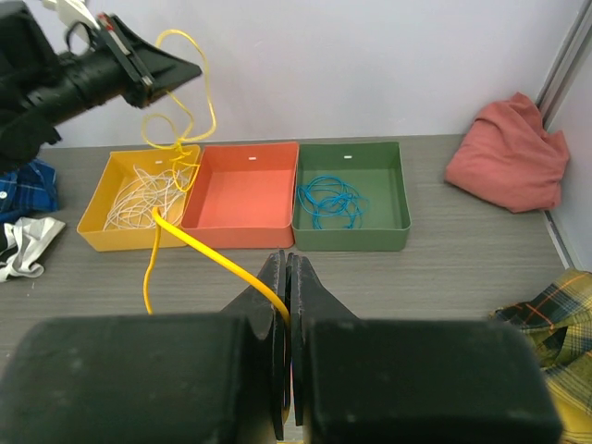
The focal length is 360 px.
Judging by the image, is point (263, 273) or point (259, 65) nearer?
point (263, 273)

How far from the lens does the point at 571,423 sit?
1.031ft

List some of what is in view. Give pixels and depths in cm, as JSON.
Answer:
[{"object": "yellow bin", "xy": [129, 242], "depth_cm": 61.4}]

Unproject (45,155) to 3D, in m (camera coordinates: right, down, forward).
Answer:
(-0.586, -0.153, 0.834)

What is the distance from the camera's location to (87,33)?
16.47 inches

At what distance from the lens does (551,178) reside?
1.922ft

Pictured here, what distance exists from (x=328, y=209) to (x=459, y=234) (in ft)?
0.724

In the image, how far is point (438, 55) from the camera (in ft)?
2.042

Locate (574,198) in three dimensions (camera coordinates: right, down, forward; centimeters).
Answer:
(45.5, -3.8, 58.7)

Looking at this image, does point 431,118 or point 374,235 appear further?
point 431,118

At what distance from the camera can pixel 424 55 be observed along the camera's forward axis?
0.626 metres

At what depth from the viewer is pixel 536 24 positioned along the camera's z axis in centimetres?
57.3

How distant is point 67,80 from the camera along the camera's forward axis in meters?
0.394

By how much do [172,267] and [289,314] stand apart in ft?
1.829

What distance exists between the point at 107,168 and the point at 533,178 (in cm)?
75.9

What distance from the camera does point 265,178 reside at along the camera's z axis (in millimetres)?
714

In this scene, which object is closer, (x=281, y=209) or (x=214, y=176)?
(x=281, y=209)

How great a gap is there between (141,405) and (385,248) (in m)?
0.567
